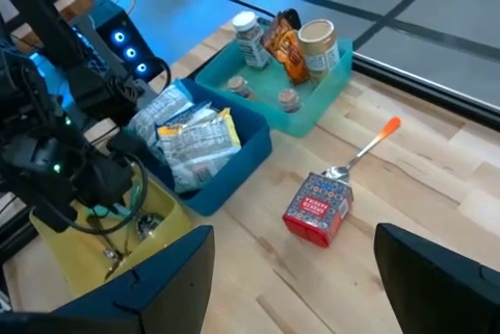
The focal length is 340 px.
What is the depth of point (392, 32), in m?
1.919
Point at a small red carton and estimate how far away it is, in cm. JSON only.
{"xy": [320, 204], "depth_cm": 44.7}
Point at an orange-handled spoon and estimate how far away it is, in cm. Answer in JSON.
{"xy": [337, 172], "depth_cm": 50.7}
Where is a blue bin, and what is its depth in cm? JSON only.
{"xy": [205, 199], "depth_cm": 51.0}
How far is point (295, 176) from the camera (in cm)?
53.9
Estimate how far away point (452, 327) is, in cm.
7.4
